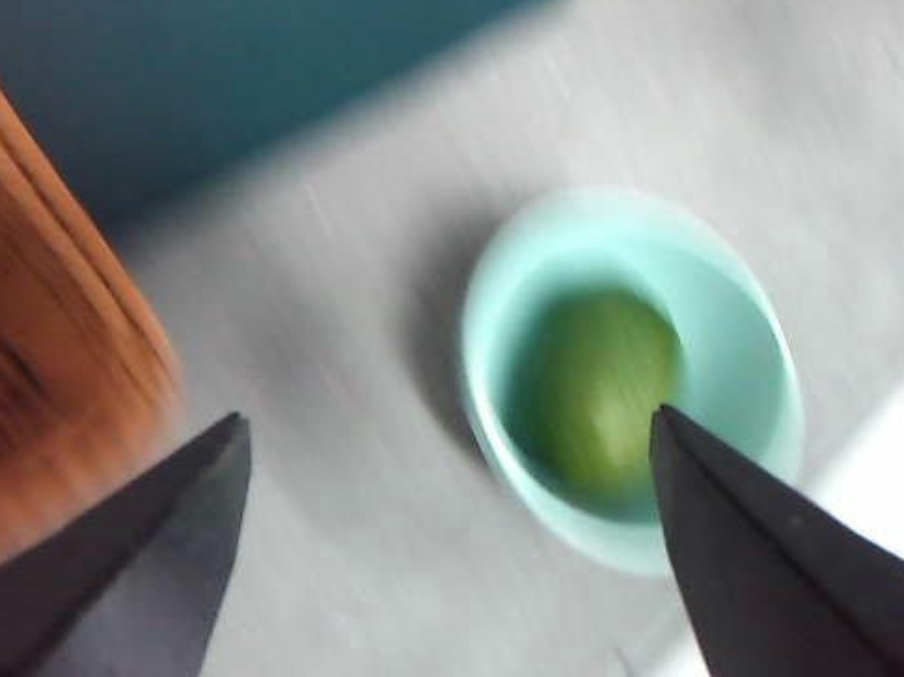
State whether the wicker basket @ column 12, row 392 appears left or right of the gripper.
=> Left.
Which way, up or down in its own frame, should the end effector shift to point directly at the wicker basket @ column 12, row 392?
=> Down.
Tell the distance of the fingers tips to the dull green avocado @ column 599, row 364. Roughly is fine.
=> 7 inches.
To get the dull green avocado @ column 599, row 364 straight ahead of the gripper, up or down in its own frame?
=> Down.
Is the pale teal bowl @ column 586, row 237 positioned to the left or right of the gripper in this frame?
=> Right.
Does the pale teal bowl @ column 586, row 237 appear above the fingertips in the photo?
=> Yes.
